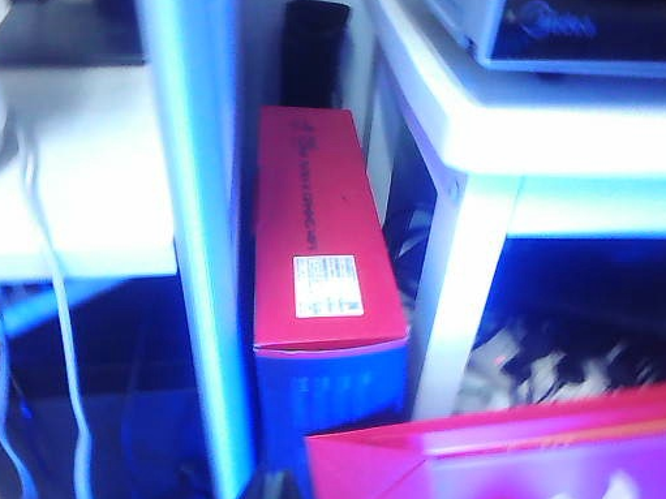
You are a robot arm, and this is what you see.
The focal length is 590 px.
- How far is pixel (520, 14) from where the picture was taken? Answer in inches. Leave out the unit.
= 12.2
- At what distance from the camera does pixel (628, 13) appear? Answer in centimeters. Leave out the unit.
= 32.4
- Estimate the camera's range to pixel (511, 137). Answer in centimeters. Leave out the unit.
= 29.8
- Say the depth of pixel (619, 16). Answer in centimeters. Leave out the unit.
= 32.4
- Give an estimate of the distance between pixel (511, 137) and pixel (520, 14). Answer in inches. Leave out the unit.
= 2.7
